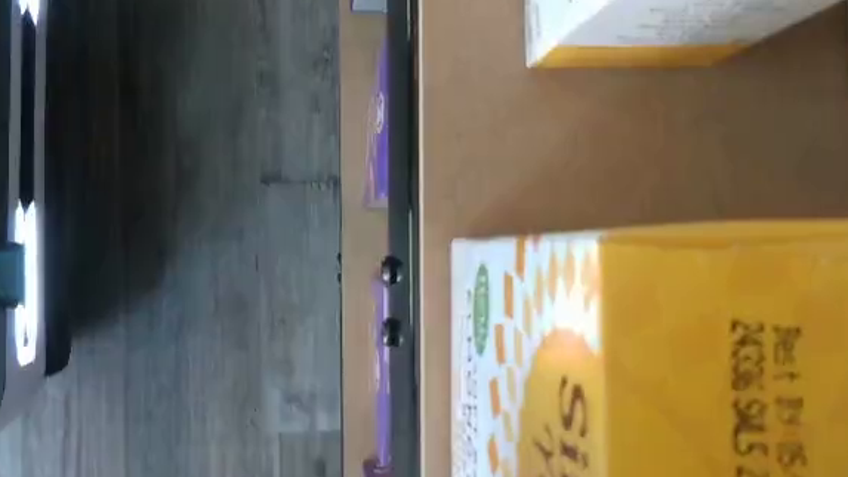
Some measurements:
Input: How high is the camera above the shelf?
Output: It's 10in up.
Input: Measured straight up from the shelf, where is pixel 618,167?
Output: It's 0in up.
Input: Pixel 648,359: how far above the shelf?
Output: It's 5in up.
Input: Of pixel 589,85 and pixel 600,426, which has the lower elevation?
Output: It's pixel 589,85.
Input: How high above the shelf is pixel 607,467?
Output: It's 5in up.
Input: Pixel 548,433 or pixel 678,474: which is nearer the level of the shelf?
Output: It's pixel 548,433.
